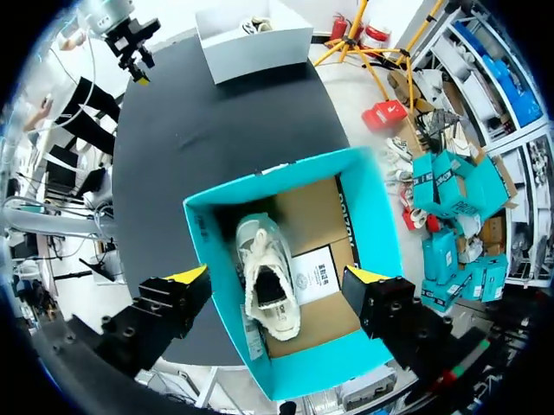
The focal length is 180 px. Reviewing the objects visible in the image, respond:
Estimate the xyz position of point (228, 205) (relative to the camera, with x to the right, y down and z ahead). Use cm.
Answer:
(-9.7, -0.1, 34.1)

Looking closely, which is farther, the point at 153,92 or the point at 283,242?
the point at 153,92

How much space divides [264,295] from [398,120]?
157.4 centimetres

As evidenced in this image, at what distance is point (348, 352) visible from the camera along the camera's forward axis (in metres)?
0.29

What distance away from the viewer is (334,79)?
1.28 meters

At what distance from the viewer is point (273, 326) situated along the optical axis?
0.31 m

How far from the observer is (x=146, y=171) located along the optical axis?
1.266 feet

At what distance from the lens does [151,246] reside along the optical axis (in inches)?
14.46

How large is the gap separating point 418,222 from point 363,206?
1124 mm

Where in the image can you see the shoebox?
(325, 367)

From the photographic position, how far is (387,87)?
1.35 meters

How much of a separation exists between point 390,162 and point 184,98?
1371mm

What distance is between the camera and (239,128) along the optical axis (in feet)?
1.32

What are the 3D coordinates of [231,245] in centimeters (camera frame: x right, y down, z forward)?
(-9.7, 8.2, 36.4)

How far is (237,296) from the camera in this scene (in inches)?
11.94

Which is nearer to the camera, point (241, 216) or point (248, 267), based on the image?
point (248, 267)

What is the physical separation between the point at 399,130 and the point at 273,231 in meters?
1.54

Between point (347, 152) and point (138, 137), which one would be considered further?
point (138, 137)
